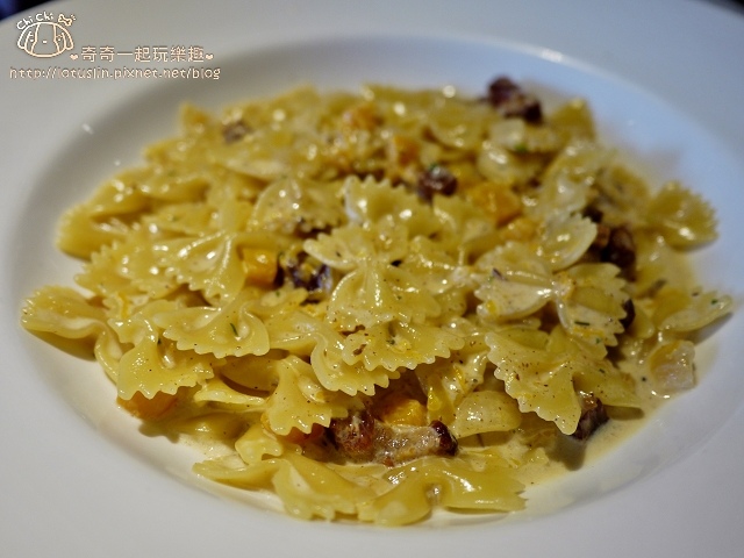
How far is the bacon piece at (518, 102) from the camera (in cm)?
22.8
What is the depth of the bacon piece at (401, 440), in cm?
14.1
